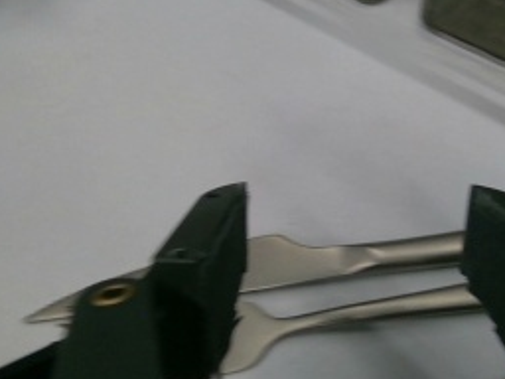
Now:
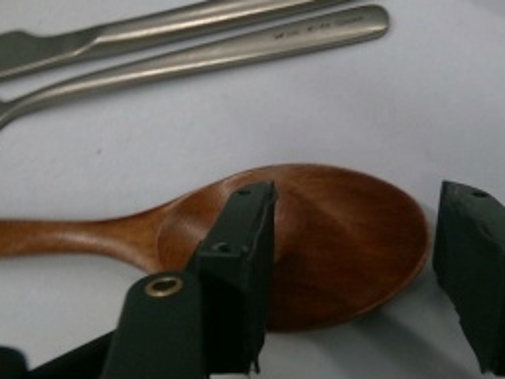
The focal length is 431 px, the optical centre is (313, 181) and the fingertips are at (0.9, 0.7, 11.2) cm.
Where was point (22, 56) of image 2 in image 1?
[290, 265]
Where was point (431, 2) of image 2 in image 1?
out of view
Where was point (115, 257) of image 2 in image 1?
out of view
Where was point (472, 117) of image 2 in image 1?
out of view
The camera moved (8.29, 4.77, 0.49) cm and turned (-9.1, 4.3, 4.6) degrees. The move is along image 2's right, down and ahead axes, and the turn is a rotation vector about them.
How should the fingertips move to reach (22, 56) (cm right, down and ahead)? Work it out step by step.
Same point in image 1: (290, 265)
Lens distortion: small
Corrected for the turn = (290, 265) rotated by (9.1, -4.3, -4.6) degrees = (262, 199)
Disparity in x = 262 − 22 = 240 px
Pixels from centre = 262 − 313 = -51 px
Depth = (focal length × move right − pixels from centre × move ahead) ÷ disparity = (431 × 8.29 − (-51) × 0.49) ÷ 240 = (3572.99 − (-24.99)) ÷ 240 = 3597.98 ÷ 240 = 15.0 cm
Right of the camera = (x − centre x) × depth ÷ focal length = (22 − 313) × 15.0 ÷ 431 = -10.1 cm
Down from the camera = (y − centre y) × depth ÷ focal length = (56 − 181) × 15.0 ÷ 431 = -4.4 cm
Offset = (right, down, depth) − fingertips = (-10.1, -4.4, 15.0) − (0.9, 0.7, 11.2) = (-11.0, -5.1, 3.8) cm
Would the fingertips close on that exact spot? no
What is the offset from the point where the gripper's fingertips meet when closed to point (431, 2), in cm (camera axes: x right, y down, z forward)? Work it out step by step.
Same point in image 1: out of view, so can't triangulate
Depth by eye ≈ 14.0 cm
Right of the camera = (x − centre x) × depth ÷ focal length = (431 − 313) × 14.0 ÷ 431 = 3.8 cm
Down from the camera = (y − centre y) × depth ÷ focal length = (2 − 181) × 14.0 ÷ 431 = -5.8 cm
Offset = (right, down, depth) − fingertips = (3.8, -5.8, 14.0) − (0.9, 0.7, 11.2) = (2.9, -6.5, 2.8) cm
Would the fingertips close on that exact spot? no
